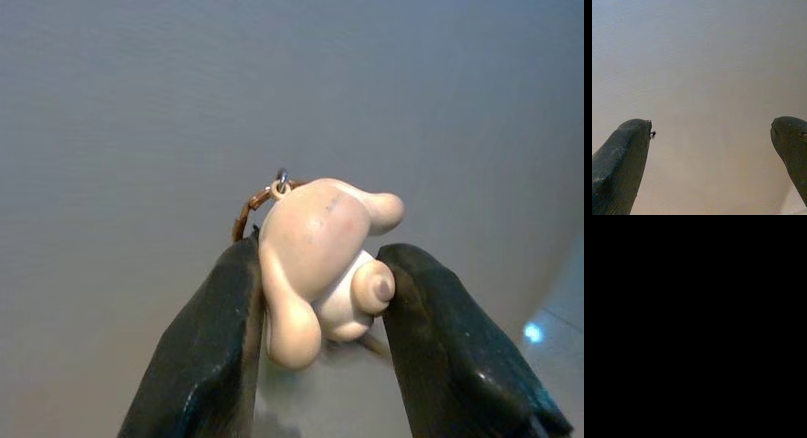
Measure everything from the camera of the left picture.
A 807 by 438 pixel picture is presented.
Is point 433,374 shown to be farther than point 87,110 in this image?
No

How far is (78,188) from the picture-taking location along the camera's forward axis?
176mm

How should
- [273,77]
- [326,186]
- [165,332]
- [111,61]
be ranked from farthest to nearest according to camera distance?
[273,77] > [111,61] > [326,186] > [165,332]

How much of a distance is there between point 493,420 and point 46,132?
18.5cm

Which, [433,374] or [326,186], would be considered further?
[326,186]

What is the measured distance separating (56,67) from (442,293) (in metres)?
0.169

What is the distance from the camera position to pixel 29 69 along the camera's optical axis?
0.490 ft

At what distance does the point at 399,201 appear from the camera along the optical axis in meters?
0.100

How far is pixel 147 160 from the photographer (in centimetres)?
18.7

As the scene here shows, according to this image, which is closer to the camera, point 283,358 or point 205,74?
point 283,358

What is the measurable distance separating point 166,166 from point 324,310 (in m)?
0.137

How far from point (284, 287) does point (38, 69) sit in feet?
0.473

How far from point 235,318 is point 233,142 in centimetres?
15.4

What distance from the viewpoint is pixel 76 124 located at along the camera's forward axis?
6.48 inches

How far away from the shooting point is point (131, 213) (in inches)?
7.56

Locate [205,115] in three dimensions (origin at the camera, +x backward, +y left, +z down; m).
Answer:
(-0.192, 0.046, -0.054)

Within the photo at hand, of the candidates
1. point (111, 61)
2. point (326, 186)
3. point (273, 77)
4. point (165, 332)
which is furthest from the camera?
point (273, 77)

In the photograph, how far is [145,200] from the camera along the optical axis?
0.193 m

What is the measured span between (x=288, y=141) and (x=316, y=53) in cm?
5.3

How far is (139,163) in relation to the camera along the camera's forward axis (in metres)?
0.185

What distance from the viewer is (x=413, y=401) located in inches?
2.98

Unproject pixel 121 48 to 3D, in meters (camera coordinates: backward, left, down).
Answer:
(-0.163, 0.076, -0.076)

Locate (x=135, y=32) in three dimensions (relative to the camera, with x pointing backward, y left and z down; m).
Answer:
(-0.163, 0.070, -0.083)
